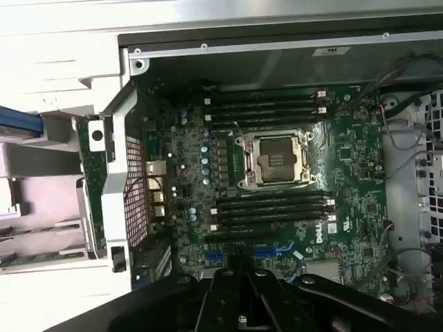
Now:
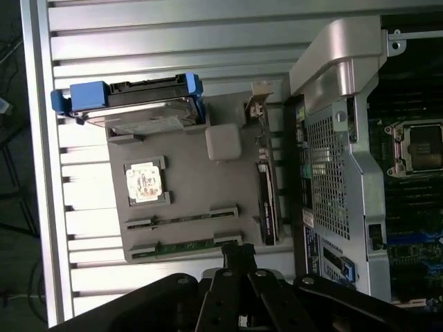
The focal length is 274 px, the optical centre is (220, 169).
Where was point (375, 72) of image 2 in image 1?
[118, 91]
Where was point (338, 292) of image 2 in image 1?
on the gripper
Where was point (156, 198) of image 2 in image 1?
[6, 211]
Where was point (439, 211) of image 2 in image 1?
[293, 223]
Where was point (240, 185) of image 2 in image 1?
hidden
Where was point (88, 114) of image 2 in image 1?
out of view
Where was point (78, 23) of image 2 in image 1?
out of view
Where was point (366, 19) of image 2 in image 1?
[104, 38]
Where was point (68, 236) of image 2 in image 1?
out of view
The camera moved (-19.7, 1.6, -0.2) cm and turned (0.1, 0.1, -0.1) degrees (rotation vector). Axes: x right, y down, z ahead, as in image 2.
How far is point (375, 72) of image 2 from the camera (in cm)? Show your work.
Match in image 1: (118, 91)
Lens distortion: small
With the camera's turn undone = (118, 91) rotated by (-0.1, -0.1, 0.1) degrees = (118, 91)
Shift in x = 118 - 375 = -257 px
Pixels from centre = 118 - 220 = -102 px
Depth = (focal length * move right - pixels from centre * move ahead) / shift = (274 * (-19.7) - (-102) * (-0.2)) / (-257) = (-5397.8 - 20.4) / (-257) = -5418.2 / (-257) = 21.1 cm
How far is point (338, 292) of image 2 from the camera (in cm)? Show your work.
Match in image 1: it moves with the camera, so can't triangulate
Estimated depth ≈ 9.4 cm
